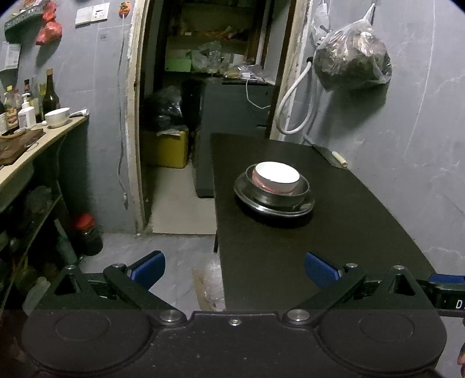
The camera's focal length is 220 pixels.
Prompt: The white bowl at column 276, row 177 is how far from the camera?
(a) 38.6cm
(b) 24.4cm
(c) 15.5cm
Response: (a) 38.6cm

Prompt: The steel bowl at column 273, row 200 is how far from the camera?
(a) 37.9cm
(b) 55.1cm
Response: (a) 37.9cm

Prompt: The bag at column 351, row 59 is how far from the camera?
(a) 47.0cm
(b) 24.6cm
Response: (a) 47.0cm

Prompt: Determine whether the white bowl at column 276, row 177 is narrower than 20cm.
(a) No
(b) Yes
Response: (b) Yes

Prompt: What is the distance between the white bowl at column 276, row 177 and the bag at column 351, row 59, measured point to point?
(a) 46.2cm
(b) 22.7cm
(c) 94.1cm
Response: (a) 46.2cm

